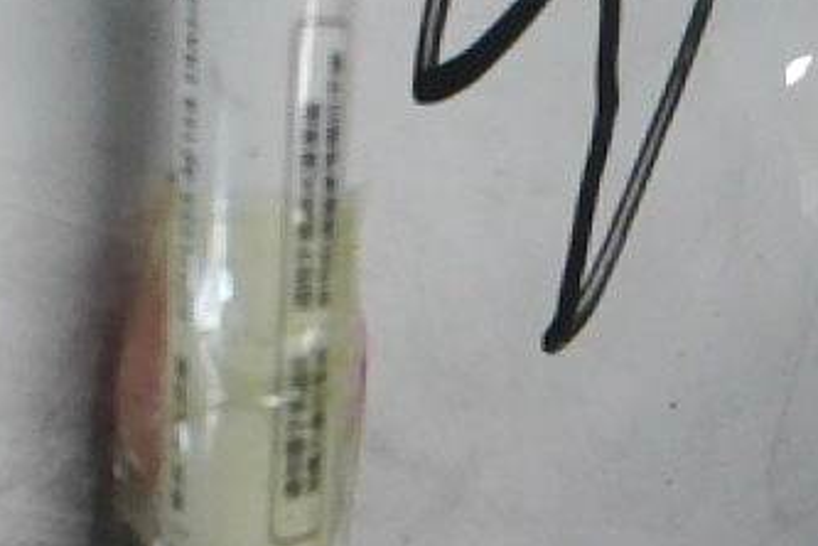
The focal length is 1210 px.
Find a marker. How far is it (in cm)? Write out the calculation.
Position in the image: (264, 382)
Edge pixels: (165, 370), (359, 380)
Apparent span = sqrt((359 - 165)**2 + (380 - 370)**2) = 194 px
True span ~ 1.8 cm
Depth = focal length * true span / apparent span = 1210 * 1.8 / 194 = 11.2 cm
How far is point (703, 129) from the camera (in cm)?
17.6
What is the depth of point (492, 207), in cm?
15.4
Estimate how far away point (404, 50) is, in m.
0.14
